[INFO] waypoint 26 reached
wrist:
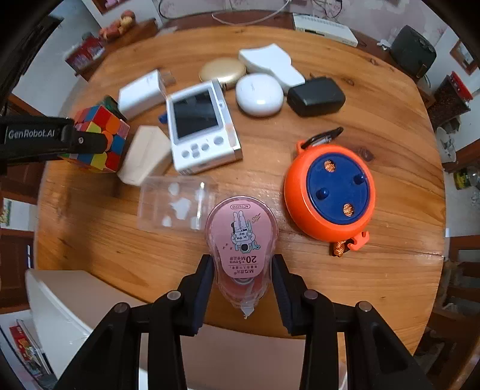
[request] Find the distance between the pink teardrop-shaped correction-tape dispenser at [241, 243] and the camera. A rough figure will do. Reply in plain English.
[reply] As far as I can tell, the pink teardrop-shaped correction-tape dispenser at [241, 243] is 11 cm from the camera.
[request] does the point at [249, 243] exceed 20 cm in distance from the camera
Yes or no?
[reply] No.
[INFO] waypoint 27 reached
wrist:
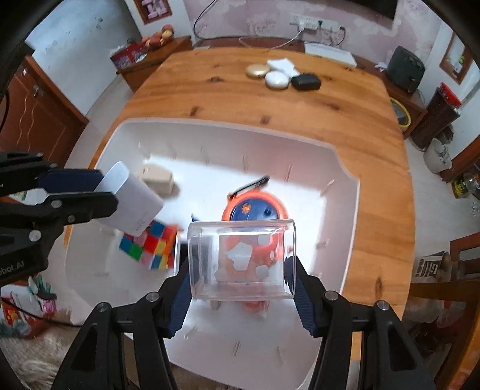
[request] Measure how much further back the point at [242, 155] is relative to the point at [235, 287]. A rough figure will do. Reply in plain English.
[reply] Behind the point at [235, 287], at a greater camera distance, sits the point at [242, 155], by 12 cm.
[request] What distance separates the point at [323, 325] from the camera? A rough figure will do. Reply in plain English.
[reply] The range from the camera to the point at [323, 325] is 6 cm.
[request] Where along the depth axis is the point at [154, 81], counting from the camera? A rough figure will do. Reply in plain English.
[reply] Looking through the camera, the point at [154, 81] is about 37 cm away.
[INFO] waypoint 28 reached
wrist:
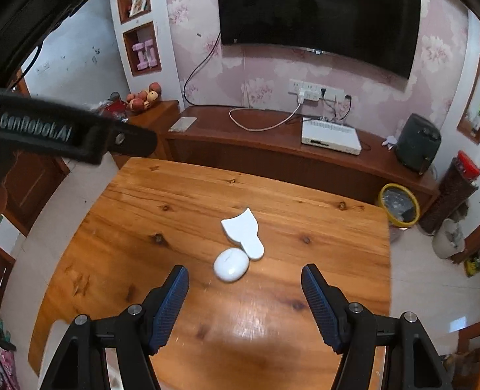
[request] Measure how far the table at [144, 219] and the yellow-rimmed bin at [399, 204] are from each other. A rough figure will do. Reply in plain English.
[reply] The actual distance between the table at [144, 219] and the yellow-rimmed bin at [399, 204] is close to 111 cm.
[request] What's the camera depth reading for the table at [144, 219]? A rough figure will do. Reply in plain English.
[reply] In camera coordinates, the table at [144, 219] has a depth of 37 cm.
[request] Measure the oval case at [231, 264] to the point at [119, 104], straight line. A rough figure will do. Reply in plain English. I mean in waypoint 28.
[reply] The distance separating the oval case at [231, 264] and the point at [119, 104] is roughly 130 cm.
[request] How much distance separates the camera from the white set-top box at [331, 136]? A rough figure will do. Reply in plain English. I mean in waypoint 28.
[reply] Relative to the camera, the white set-top box at [331, 136] sits at a depth of 96 cm.
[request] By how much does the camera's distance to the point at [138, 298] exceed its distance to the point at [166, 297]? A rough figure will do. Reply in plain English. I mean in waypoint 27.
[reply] Depth-wise, the point at [138, 298] exceeds the point at [166, 297] by 14 cm.
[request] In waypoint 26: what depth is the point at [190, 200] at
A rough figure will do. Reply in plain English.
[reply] Looking through the camera, the point at [190, 200] is about 16 cm away.
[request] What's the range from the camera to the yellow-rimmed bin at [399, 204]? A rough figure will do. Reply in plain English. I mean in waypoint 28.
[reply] The camera's distance to the yellow-rimmed bin at [399, 204] comes out to 82 cm.
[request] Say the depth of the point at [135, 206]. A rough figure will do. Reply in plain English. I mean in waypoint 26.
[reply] The estimated depth of the point at [135, 206] from the camera is 17 cm.
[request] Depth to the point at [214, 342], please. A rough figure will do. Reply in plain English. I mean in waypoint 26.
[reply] Measured from the camera, the point at [214, 342] is 14 cm away.
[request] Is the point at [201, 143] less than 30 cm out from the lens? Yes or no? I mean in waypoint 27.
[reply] Yes.
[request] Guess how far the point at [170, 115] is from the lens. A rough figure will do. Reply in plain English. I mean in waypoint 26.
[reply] The point at [170, 115] sits 15 cm from the camera.
